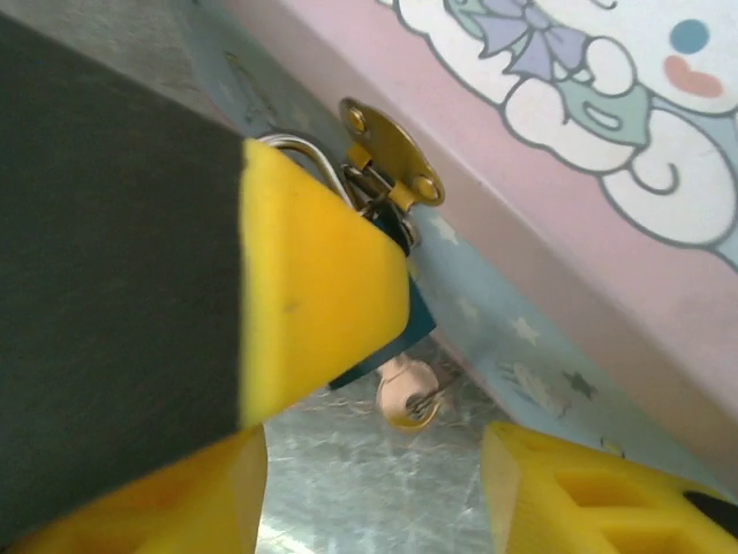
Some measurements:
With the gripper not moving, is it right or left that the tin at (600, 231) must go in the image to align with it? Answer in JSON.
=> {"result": "left"}
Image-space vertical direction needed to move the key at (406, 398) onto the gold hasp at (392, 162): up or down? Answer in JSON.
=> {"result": "up"}
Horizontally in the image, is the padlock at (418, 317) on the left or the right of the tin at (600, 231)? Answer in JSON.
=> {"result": "left"}
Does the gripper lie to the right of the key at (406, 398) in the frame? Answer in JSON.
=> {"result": false}
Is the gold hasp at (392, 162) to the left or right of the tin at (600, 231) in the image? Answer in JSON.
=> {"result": "left"}
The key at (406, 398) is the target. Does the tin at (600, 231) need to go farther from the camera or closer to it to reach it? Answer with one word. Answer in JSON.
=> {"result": "farther"}
